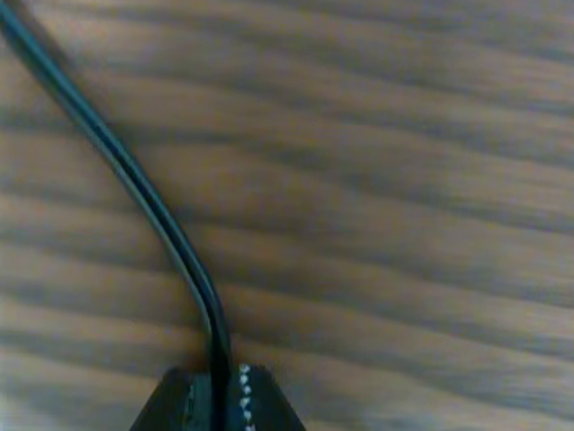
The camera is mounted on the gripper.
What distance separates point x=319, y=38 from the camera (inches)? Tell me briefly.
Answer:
The camera sees point x=319, y=38 at a depth of 3.7 inches.
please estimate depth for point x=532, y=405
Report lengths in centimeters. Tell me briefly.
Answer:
In camera coordinates, point x=532, y=405 has a depth of 10.6 centimeters.
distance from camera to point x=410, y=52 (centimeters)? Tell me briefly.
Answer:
The camera is separated from point x=410, y=52 by 9.6 centimeters.
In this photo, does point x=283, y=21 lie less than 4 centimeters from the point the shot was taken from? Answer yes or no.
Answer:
No.
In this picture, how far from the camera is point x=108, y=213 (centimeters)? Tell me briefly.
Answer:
Relative to the camera, point x=108, y=213 sits at a depth of 9.3 centimeters.
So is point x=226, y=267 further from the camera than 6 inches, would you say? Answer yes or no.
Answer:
No.
